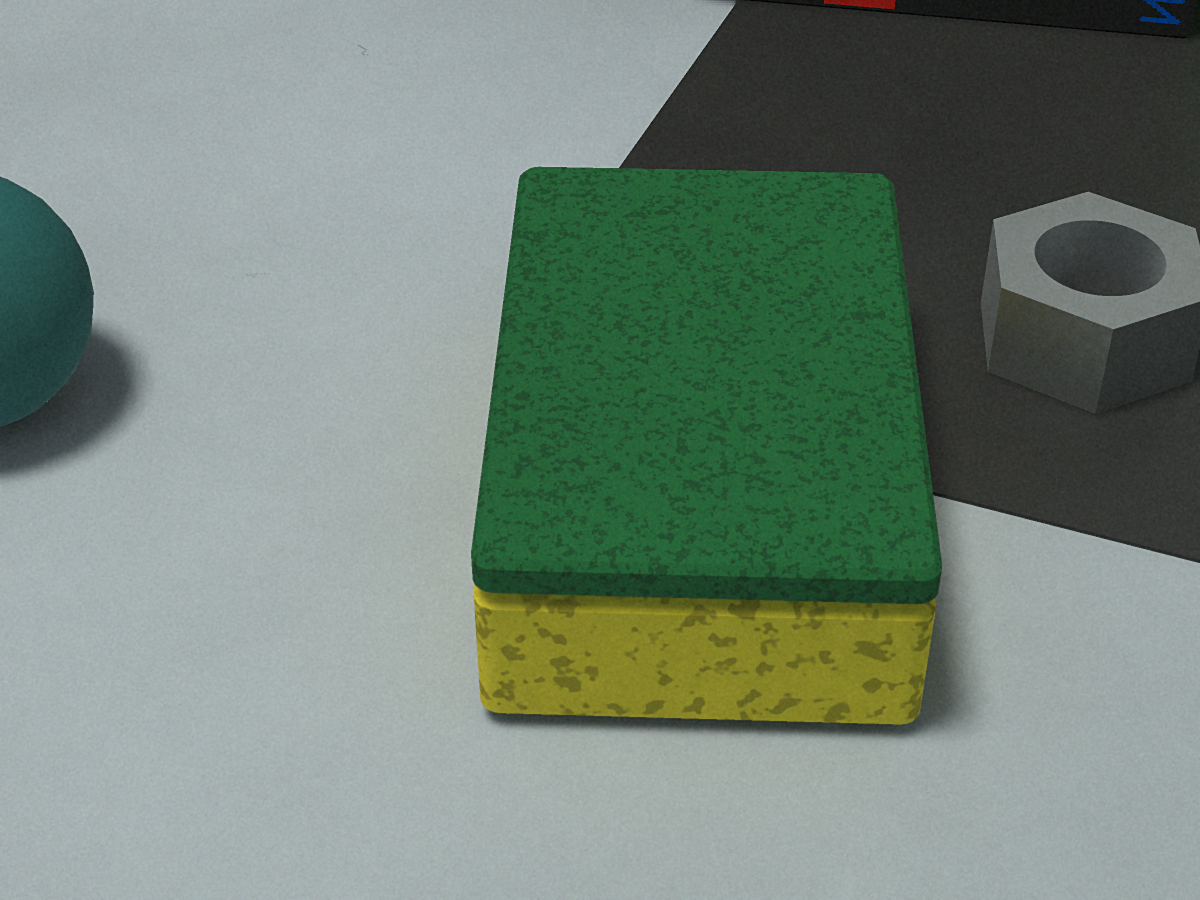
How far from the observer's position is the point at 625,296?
11.17 inches

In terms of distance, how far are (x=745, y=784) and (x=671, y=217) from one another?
0.090m

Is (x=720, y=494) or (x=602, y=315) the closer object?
(x=720, y=494)

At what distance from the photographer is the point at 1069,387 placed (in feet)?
1.013

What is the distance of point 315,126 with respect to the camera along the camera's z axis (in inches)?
14.74

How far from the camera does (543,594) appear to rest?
248mm

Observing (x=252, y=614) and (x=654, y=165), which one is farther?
(x=654, y=165)

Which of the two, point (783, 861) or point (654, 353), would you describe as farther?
point (654, 353)

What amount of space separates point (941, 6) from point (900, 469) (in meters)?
0.175

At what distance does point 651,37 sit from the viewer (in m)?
0.399

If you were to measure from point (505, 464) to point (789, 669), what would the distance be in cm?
4.5

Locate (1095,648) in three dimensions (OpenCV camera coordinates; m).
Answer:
(0.068, 0.027, 0.273)

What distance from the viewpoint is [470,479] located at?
0.299m

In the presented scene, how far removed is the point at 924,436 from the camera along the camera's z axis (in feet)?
0.858

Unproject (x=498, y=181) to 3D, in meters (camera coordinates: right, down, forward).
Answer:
(-0.018, -0.049, 0.360)

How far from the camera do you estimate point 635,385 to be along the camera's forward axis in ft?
0.881

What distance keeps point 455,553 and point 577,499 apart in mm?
41
